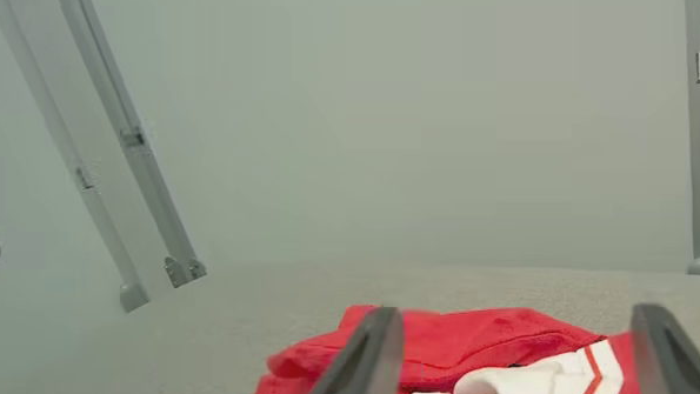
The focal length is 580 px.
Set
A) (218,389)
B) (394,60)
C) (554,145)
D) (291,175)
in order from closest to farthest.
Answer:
(218,389)
(554,145)
(394,60)
(291,175)

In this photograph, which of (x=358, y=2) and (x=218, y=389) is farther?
(x=358, y=2)

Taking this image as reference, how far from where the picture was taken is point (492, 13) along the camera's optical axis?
721mm

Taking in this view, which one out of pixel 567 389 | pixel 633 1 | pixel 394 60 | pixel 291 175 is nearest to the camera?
pixel 567 389

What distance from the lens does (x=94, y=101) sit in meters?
1.13

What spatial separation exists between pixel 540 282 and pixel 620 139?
308 millimetres

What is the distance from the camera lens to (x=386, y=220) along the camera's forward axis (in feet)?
3.02

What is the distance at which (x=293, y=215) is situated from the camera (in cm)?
102.7

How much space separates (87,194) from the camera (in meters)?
1.10

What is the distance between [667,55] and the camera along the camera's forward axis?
614 millimetres

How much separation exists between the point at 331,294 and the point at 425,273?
0.09 m

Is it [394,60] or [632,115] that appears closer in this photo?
[632,115]

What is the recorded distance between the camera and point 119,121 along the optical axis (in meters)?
1.15

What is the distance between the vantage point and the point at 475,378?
232 millimetres

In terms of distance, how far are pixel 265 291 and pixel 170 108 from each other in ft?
1.94

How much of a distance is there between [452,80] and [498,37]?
85 millimetres

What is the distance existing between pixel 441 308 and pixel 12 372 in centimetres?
79.4

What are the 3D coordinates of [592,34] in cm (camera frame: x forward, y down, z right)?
(65.7, -19.2, 27.9)

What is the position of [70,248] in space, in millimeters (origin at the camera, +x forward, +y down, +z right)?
(1063, 89, -441)

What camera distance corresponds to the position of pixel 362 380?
0.09m

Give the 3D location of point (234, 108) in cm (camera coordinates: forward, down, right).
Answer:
(101.6, -13.5, -17.3)

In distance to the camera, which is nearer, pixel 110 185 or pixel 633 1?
pixel 633 1

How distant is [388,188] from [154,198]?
49.8cm
